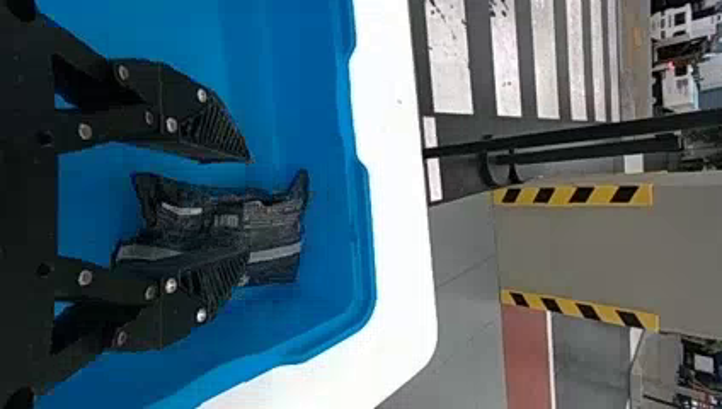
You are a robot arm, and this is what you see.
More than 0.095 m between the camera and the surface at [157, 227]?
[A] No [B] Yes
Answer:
[B]
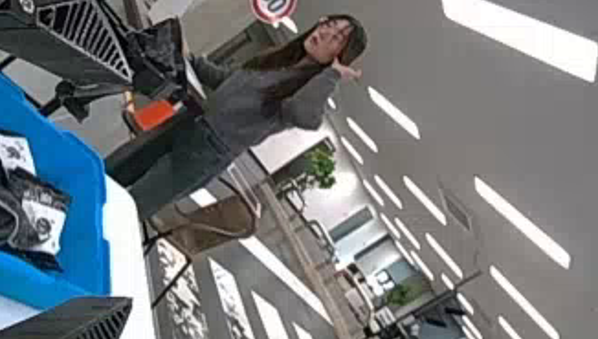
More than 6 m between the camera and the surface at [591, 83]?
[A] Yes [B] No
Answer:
[B]
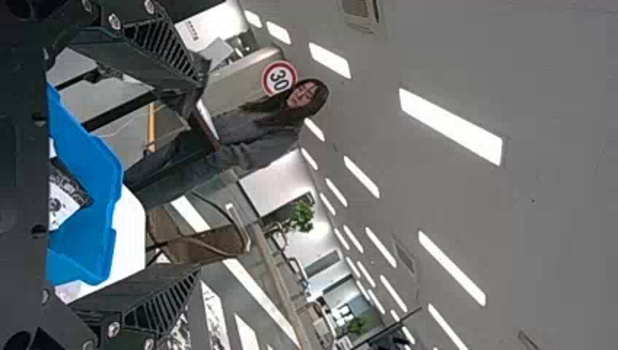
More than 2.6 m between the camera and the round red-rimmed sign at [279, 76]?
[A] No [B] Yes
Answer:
[B]
